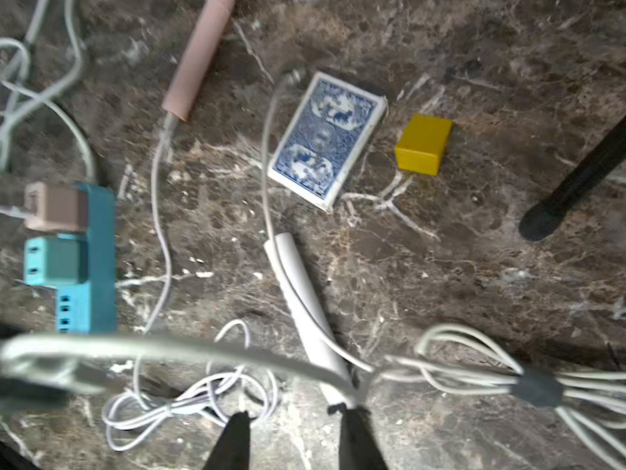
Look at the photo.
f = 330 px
<question>The yellow block at pixel (x=419, y=149) is on the left or the right of the end effector? Tell me briefly.</question>
<answer>I'm going with right.</answer>
<question>In the picture from the camera on the wrist, what's the up/down difference between the yellow block at pixel (x=419, y=149) and the gripper's direction line? Tell me briefly.</question>
<answer>Around 40 mm up, I think.</answer>
<question>How far ahead of the fingertips is the yellow block at pixel (x=419, y=149), measured along the gripper's pointing direction? Tell me briefly.</question>
<answer>I'd say 163 mm.</answer>
